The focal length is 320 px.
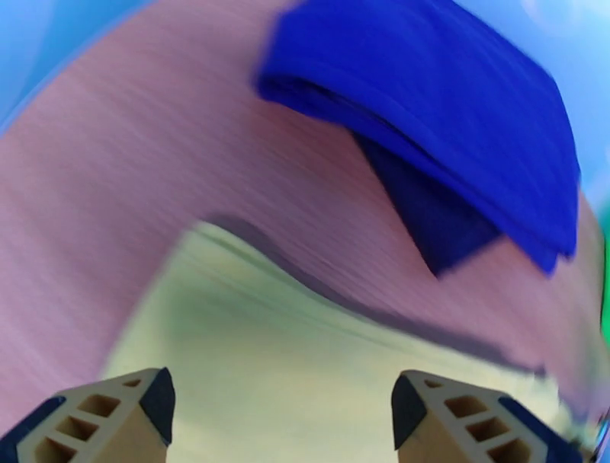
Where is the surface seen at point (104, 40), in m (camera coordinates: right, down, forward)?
(-0.154, -0.164, 0.197)

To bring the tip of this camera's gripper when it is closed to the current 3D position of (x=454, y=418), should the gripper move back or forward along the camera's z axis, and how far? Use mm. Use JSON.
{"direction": "back", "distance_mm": 32}

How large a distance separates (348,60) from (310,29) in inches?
1.38

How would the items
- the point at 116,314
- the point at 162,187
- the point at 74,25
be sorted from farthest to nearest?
1. the point at 74,25
2. the point at 162,187
3. the point at 116,314

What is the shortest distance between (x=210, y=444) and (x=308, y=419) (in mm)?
61

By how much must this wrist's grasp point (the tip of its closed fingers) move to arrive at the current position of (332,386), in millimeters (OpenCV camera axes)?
(26, 43, 86)

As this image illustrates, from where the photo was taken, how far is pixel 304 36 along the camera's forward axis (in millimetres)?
175

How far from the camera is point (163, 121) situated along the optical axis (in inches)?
7.59

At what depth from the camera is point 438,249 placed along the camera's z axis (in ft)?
0.644

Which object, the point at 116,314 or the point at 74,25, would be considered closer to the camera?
the point at 116,314

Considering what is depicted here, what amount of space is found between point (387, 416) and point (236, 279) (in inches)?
5.32

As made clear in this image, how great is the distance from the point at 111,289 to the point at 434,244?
20.3 cm

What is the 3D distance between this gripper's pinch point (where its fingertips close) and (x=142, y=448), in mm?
49

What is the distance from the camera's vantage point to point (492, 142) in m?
0.200

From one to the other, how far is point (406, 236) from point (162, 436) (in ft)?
0.635

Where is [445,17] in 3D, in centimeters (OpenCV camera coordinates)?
(15.8, -21.5, 22.8)

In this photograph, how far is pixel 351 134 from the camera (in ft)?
0.731

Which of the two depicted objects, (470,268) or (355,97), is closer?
(355,97)

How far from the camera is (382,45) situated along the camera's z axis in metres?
0.186

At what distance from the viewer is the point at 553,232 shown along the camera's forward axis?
20.5cm

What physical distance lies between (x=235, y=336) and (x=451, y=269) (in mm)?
163

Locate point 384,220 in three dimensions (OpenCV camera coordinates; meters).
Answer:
(0.067, -0.010, 0.213)

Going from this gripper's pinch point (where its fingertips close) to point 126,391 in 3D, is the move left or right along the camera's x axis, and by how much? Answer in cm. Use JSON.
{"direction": "left", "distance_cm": 4.7}

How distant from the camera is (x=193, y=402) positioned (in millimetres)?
156

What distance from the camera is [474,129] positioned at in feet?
0.651

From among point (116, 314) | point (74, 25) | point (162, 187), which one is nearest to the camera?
point (116, 314)
